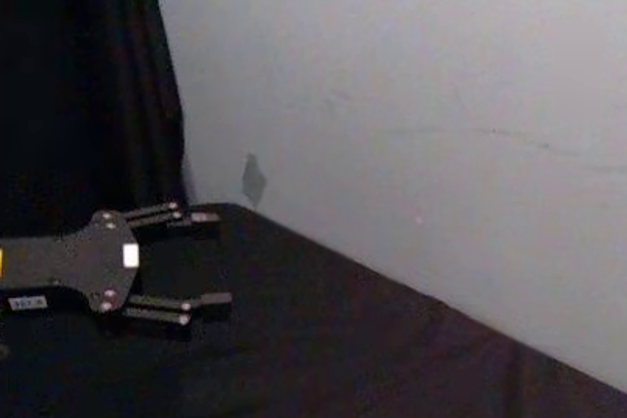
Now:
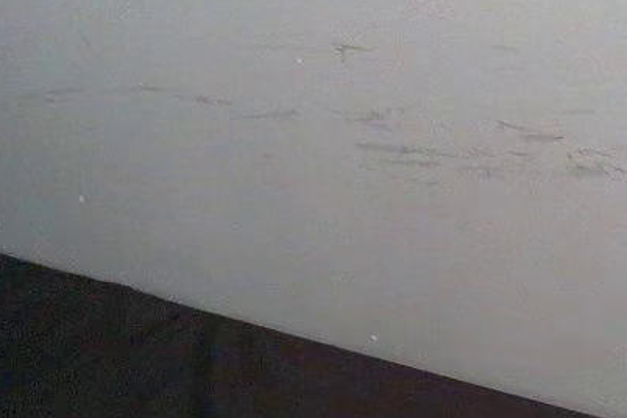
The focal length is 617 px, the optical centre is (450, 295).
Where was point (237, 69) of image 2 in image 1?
[592, 123]
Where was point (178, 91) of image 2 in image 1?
[529, 138]
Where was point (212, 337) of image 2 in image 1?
[518, 365]
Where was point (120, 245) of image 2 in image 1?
[444, 265]
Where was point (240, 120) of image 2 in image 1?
[584, 170]
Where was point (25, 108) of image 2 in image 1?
[391, 140]
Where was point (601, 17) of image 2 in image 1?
out of view
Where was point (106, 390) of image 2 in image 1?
[428, 397]
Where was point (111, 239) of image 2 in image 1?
[437, 258]
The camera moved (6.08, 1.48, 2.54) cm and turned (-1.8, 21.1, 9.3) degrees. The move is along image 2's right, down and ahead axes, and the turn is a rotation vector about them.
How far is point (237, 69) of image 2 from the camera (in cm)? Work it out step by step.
Same point in image 1: (592, 123)
Lens distortion: small
With the camera's turn undone = (592, 123) rotated by (1.8, -21.1, -9.3) degrees = (332, 101)
Parallax in x = 332 - 237 = 95 px
Pixels from centre = 332 - 450 = -118 px
Depth = (focal length * move right - pixels from centre * move ahead) / parallax = (617 * 6.08 - (-118) * 2.54) / 95 = (3751.36 - (-299.72)) / 95 = 4051.08 / 95 = 42.6 cm
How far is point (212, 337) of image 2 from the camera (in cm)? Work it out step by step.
Same point in image 1: (518, 365)
Lens distortion: small
With the camera's turn undone = (518, 365) rotated by (1.8, -21.1, -9.3) degrees = (297, 354)
Parallax in x = 297 - 212 = 85 px
Pixels from centre = 297 - 450 = -153 px
Depth = (focal length * move right - pixels from centre * move ahead) / parallax = (617 * 6.08 - (-153) * 2.54) / 85 = (3751.36 - (-388.62)) / 85 = 4139.98 / 85 = 48.7 cm
